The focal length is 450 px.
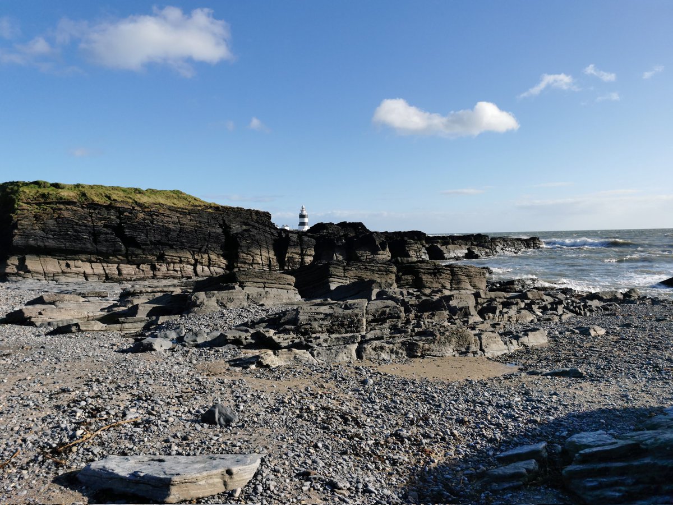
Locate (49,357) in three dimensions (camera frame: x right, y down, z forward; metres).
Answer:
(-7.53, 2.74, 11.67)

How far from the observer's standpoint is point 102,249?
118 ft

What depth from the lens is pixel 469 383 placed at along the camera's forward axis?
10.5 meters

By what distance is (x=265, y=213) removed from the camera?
46.6m

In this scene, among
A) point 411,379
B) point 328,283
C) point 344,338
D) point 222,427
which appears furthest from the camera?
point 328,283

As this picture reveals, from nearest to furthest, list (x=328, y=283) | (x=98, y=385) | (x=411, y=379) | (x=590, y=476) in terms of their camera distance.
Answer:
(x=590, y=476), (x=98, y=385), (x=411, y=379), (x=328, y=283)

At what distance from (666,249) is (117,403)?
7995 cm

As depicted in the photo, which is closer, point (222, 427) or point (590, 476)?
point (590, 476)

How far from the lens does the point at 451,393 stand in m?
9.57

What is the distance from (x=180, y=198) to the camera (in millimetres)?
50031

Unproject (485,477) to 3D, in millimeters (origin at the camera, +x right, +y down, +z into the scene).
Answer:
(2113, 3183, 6297)

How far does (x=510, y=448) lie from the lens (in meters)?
7.29

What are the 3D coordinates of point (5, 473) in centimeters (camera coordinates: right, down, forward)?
(-416, 278, 559)

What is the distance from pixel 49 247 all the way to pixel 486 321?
106 feet

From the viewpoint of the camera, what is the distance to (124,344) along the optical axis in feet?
44.9

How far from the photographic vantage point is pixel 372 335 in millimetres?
13914

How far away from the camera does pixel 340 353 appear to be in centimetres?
1223

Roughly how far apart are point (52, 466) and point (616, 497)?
702 cm

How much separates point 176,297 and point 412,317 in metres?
11.0

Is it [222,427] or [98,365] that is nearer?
[222,427]

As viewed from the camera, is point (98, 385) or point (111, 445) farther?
point (98, 385)

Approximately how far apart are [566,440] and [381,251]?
143 ft

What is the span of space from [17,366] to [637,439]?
499 inches
